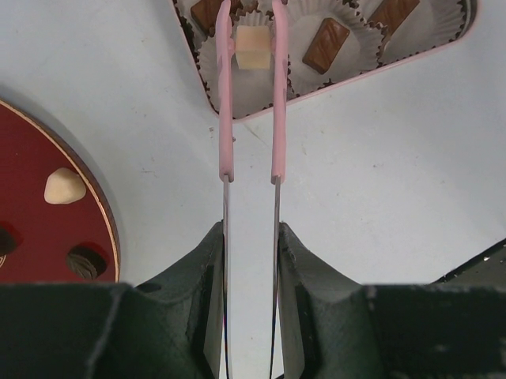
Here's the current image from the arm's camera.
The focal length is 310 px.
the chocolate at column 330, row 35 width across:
0.8 inches.
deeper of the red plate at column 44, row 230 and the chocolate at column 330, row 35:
The red plate.
